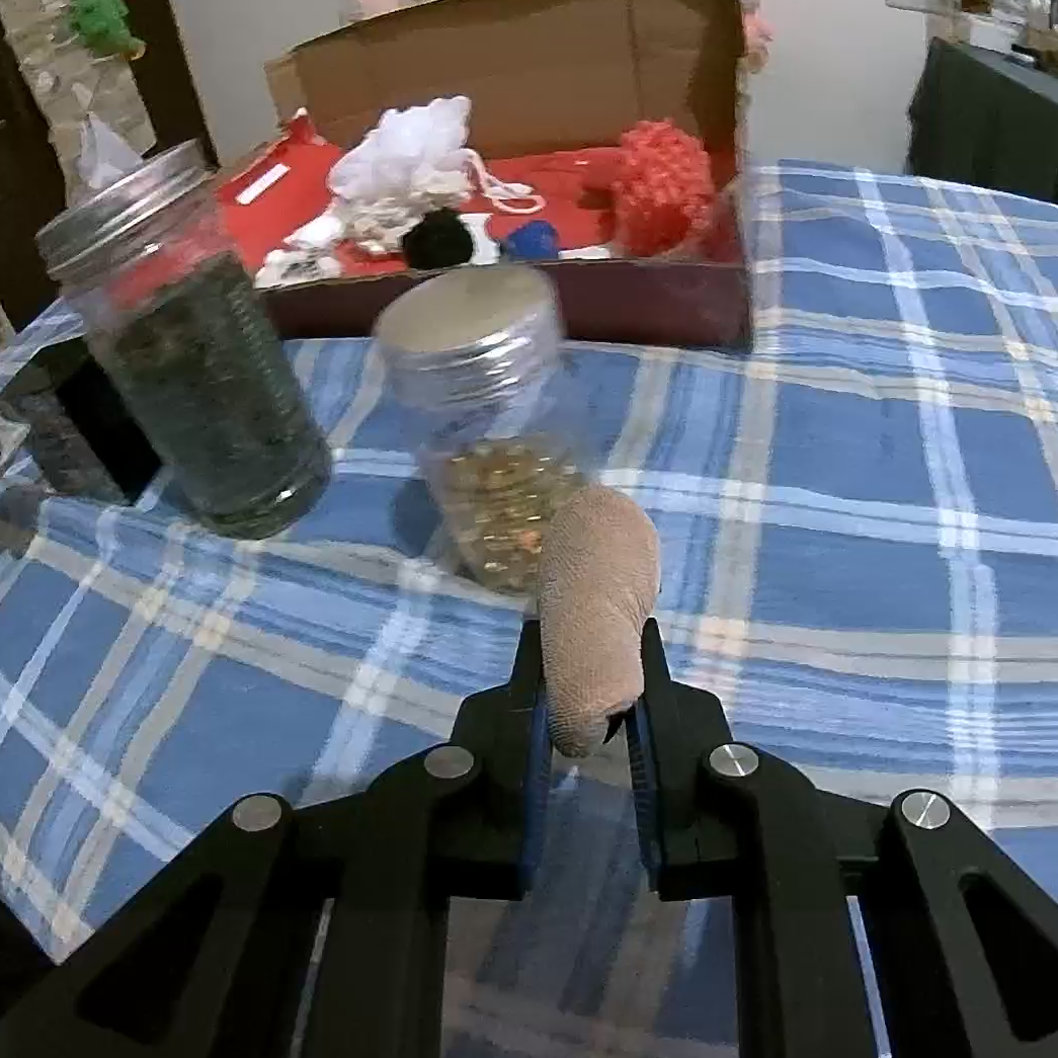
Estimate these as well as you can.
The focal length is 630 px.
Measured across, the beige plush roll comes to 1.7 centimetres.
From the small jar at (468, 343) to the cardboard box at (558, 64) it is 37.4 centimetres.
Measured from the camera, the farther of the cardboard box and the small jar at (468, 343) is the cardboard box.
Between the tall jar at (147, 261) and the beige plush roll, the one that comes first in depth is the beige plush roll.
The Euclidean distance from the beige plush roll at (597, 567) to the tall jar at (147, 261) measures 14.0 centimetres.
